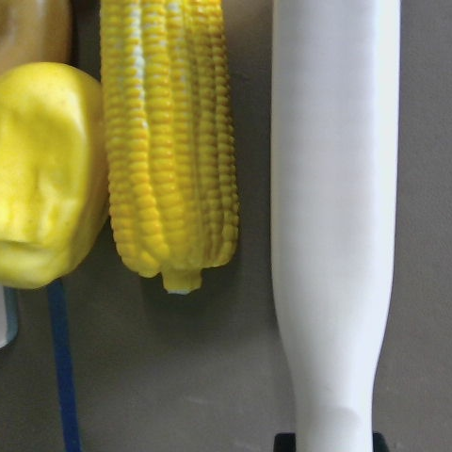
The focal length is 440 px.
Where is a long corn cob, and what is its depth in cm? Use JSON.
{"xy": [164, 70], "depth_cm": 15.9}
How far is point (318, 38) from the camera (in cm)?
10.9
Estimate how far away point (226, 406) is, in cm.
21.5
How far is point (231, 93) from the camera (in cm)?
20.2
